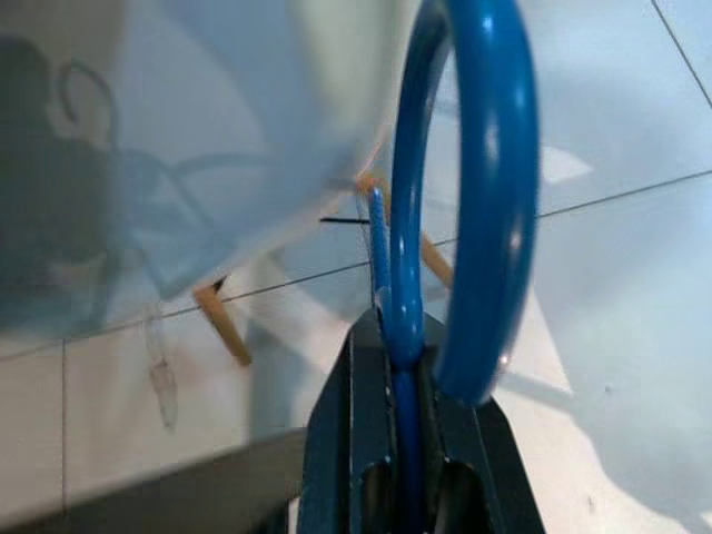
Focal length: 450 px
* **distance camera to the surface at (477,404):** 6 centimetres
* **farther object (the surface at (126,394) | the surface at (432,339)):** the surface at (126,394)
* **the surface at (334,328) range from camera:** 70 centimetres
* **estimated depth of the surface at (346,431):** 7 centimetres
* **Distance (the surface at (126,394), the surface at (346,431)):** 82 centimetres
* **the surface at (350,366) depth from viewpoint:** 8 centimetres
